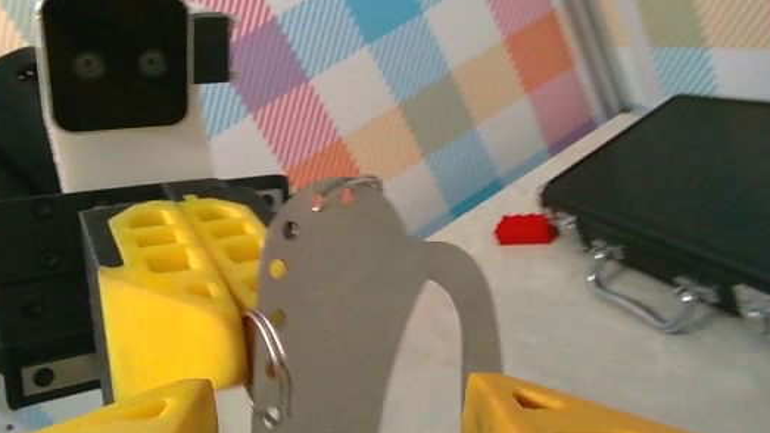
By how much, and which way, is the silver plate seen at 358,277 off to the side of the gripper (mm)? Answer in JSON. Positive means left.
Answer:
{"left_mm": -5}
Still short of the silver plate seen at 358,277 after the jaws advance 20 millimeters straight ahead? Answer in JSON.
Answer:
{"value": true}
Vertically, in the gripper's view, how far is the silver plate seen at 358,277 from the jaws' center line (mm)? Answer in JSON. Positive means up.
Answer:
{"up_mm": 2}
